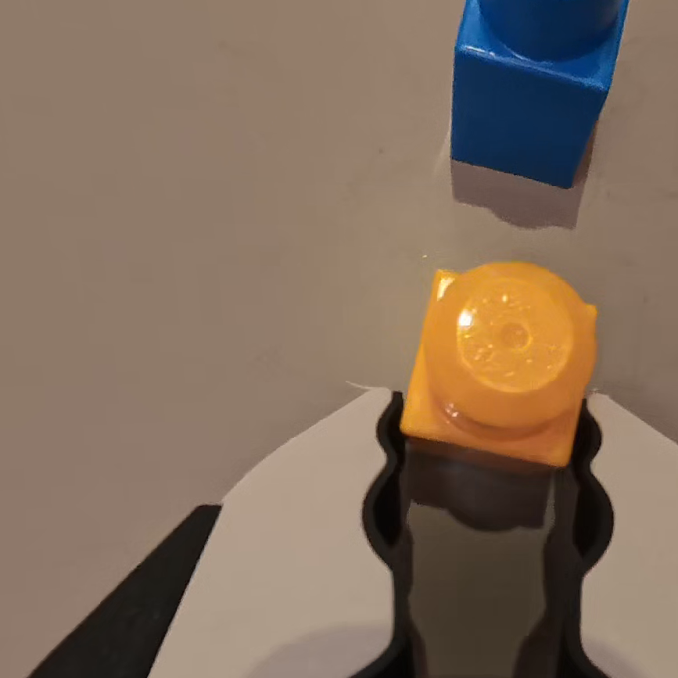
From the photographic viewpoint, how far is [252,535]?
0.293 feet

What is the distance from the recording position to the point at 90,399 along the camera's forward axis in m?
0.162

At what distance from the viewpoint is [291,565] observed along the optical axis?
0.270 feet

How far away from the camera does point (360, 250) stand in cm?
16.3

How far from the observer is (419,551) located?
14.0 cm

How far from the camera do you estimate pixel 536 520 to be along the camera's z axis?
13.8 cm

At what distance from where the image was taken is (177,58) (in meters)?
0.183

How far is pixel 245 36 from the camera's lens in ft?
0.597

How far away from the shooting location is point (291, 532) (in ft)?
0.292
